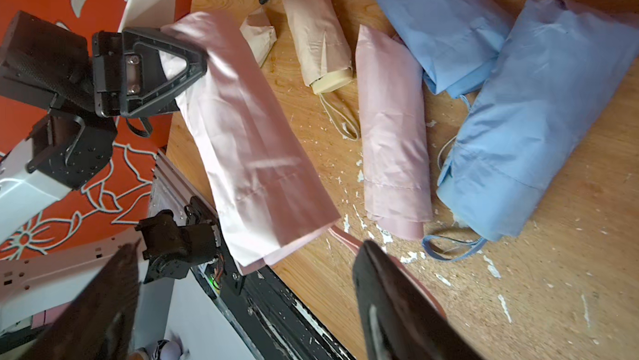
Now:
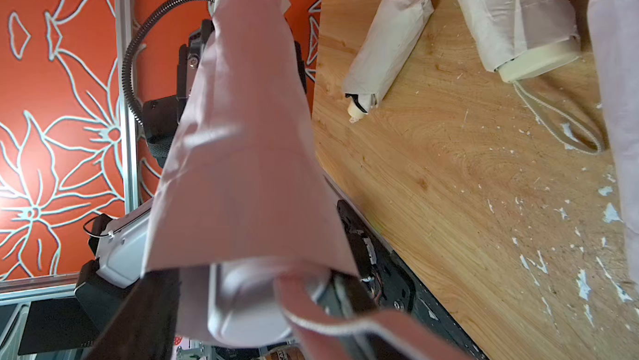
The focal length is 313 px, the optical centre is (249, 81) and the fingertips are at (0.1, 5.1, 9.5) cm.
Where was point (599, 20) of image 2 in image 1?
[359, 59]
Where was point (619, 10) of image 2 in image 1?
[367, 54]
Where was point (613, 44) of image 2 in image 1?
[364, 73]
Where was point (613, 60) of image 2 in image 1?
[363, 83]
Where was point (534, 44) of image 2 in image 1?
[330, 70]
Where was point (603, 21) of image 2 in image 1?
[361, 60]
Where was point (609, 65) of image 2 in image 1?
[362, 86]
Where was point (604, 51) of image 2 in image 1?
[361, 77]
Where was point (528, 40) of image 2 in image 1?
[328, 66]
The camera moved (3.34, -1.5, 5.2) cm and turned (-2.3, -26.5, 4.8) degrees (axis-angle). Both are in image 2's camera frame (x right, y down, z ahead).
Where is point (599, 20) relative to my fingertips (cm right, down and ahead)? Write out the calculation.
Same point in image 1: (359, 59)
Lens distortion: small, but non-square pixels can throw off triangulation
Depth: about 19.8 cm
Right of the camera: about 22.3 cm
Down from the camera: about -3.6 cm
From the fingertips = (right, down, depth) - fingertips = (22.3, -3.6, 19.8) - (0.1, 5.1, 9.5) = (22.2, -8.7, 10.3) cm
Would closing now pinch that exact spot? no
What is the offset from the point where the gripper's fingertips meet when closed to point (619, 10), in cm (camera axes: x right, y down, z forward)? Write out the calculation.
Same point in image 1: (367, 54)
Lens distortion: small
With the camera's turn undone = (367, 54) rotated by (2.3, 26.5, -4.8) degrees = (583, 7)
Disparity in x = 583 - 619 = -36 px
Pixels from centre = 583 - 249 = 334 px
Depth = (focal length * move right - pixels from centre * move ahead) / disparity = (313 * 3.34 - 334 * 5.2) / (-36) = (1045.42 - 1736.8) / (-36) = -691.38 / (-36) = 19.2 cm
Right of the camera: about 22.8 cm
Down from the camera: about -4.1 cm
From the fingertips = (right, down, depth) - fingertips = (22.8, -4.1, 19.2) - (0.1, 5.1, 9.5) = (22.7, -9.2, 9.7) cm
Would closing now pinch that exact spot? no
